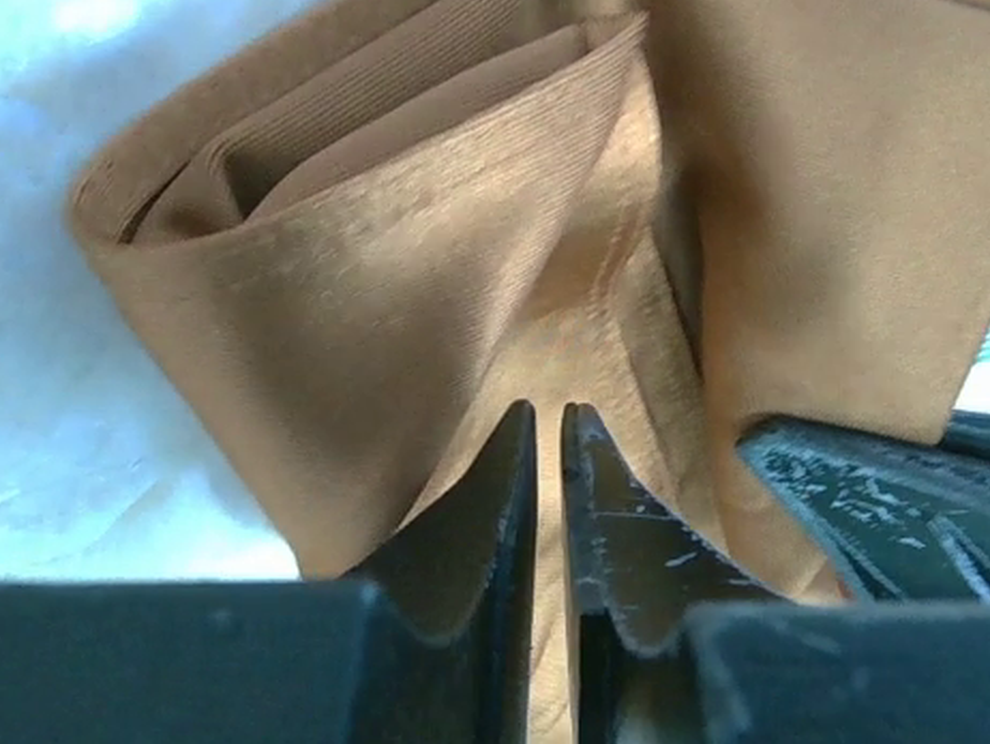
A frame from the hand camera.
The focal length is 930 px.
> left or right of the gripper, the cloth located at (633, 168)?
right
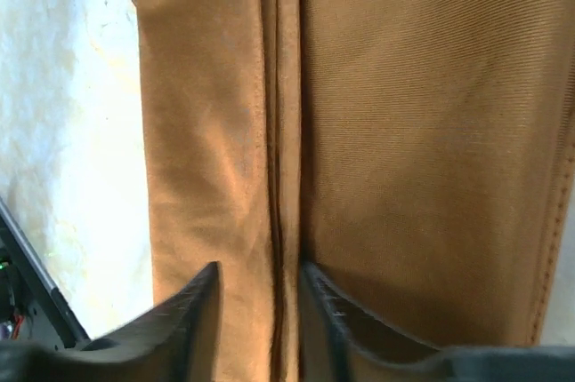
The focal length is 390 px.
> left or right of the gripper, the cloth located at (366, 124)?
right
